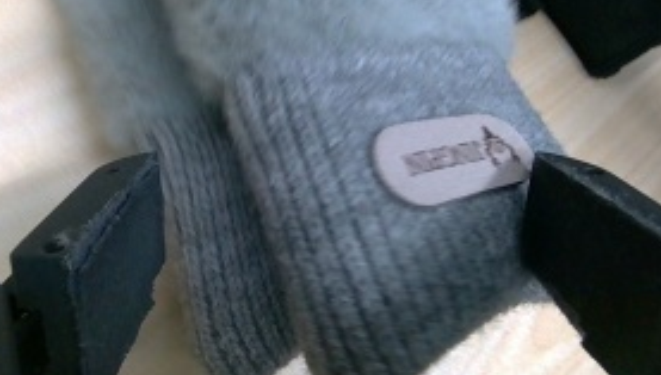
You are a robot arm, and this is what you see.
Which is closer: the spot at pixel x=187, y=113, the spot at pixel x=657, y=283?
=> spot at pixel x=657, y=283
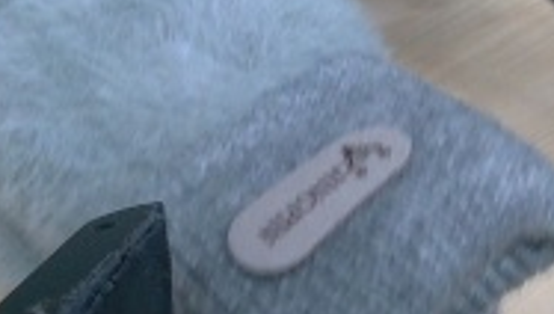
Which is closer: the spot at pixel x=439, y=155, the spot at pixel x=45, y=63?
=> spot at pixel x=439, y=155
